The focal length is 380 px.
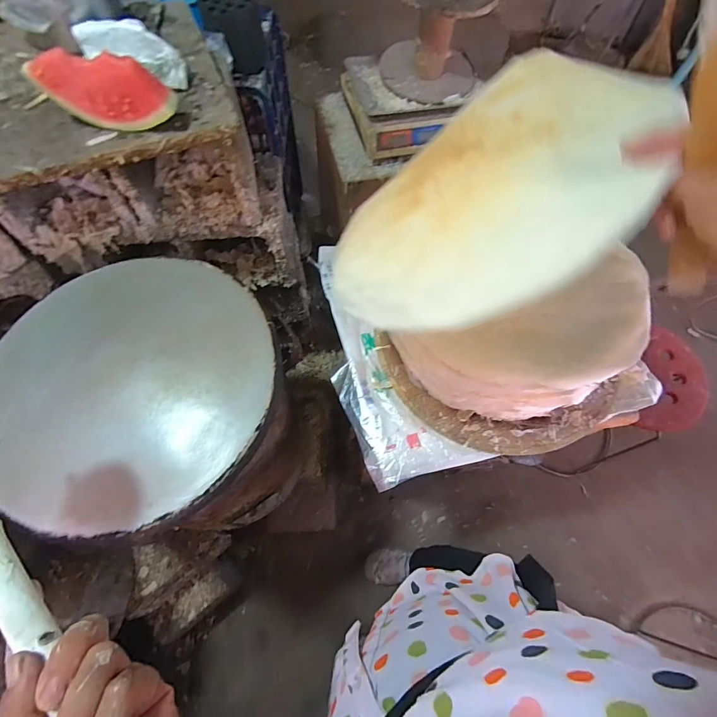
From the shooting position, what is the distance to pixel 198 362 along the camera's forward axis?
51.5cm

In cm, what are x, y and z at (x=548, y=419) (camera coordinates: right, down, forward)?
(31.2, 10.0, 62.7)

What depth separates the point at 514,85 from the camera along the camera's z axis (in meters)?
0.43

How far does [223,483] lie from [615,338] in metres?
0.57

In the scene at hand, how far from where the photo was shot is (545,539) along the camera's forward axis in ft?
3.92

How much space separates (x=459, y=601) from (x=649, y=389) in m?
0.54

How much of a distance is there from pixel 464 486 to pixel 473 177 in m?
1.03

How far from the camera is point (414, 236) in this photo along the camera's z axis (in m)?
0.41

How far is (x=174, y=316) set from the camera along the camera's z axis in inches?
21.56

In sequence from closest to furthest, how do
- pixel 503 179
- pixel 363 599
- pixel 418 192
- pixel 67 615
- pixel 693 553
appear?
pixel 503 179 → pixel 418 192 → pixel 67 615 → pixel 363 599 → pixel 693 553

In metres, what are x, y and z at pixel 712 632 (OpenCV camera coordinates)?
(0.996, 0.770, 1.074)

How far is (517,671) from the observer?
0.22m

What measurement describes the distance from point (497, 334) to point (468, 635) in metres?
0.38

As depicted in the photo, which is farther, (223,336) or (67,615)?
(67,615)

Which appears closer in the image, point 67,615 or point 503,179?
point 503,179

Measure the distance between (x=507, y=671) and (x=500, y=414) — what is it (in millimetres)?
424

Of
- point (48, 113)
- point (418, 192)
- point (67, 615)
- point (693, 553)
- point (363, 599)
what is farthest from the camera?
point (693, 553)

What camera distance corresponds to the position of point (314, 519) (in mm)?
1003

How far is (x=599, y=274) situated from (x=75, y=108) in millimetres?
753

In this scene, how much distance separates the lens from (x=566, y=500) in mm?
1233

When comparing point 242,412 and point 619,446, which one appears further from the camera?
point 619,446

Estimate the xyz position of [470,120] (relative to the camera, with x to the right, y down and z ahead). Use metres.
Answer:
(0.133, -0.283, 0.455)

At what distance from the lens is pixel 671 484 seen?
124.9 centimetres
